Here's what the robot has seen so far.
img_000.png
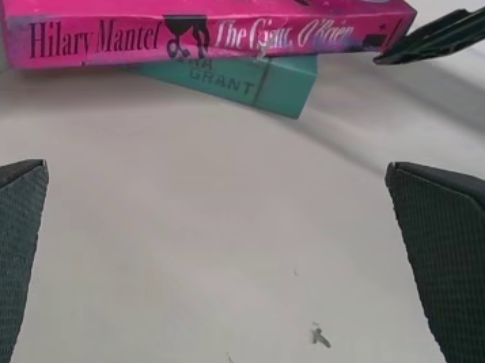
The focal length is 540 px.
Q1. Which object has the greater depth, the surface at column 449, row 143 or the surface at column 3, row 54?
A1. surface at column 449, row 143

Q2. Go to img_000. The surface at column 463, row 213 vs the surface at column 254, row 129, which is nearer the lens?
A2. surface at column 463, row 213

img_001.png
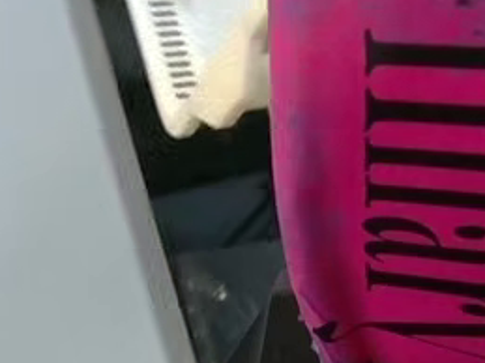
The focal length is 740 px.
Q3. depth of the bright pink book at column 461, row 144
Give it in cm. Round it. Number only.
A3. 6

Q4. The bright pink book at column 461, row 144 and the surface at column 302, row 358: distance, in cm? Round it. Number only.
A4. 3

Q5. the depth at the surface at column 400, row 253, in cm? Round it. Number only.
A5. 6

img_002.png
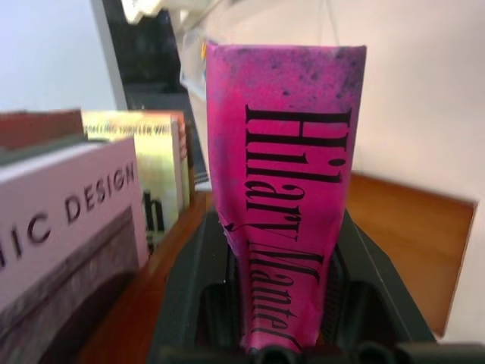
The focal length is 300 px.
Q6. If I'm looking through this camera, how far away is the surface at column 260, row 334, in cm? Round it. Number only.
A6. 8

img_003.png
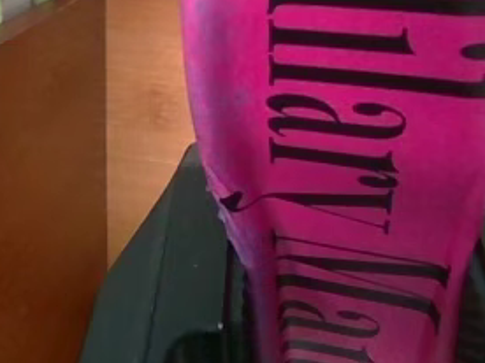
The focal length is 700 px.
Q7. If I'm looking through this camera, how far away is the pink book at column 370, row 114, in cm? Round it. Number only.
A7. 6

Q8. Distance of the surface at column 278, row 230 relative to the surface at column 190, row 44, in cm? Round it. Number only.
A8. 2

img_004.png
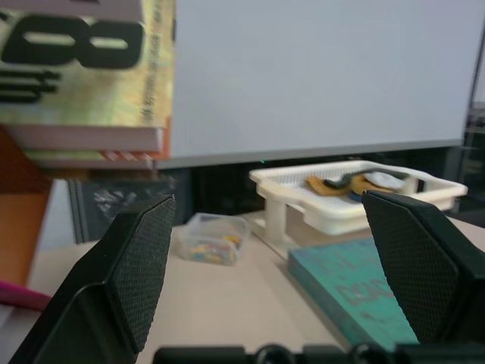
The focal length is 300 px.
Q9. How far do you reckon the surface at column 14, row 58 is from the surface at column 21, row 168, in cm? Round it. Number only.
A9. 7

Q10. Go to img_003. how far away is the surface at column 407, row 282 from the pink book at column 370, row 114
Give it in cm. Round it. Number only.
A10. 2

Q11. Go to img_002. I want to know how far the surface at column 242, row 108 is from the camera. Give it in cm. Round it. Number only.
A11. 6

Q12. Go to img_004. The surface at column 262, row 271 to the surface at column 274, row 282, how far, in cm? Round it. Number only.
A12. 3

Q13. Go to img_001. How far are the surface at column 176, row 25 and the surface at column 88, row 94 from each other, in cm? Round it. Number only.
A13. 15

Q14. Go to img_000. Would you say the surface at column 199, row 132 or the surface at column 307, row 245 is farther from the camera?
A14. surface at column 199, row 132

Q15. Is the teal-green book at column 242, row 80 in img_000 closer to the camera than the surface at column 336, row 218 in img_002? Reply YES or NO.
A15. NO

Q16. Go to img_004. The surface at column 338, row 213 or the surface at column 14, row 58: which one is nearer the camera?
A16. surface at column 14, row 58

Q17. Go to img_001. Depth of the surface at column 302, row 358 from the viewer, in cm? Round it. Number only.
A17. 7

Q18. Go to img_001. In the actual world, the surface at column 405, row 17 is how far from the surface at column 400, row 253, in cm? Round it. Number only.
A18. 2

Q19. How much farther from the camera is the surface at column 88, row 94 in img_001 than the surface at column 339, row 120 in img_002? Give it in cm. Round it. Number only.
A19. 70

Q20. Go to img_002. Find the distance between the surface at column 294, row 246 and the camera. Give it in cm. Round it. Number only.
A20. 7

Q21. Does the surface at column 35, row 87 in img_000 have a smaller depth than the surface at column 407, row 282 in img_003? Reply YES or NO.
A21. NO

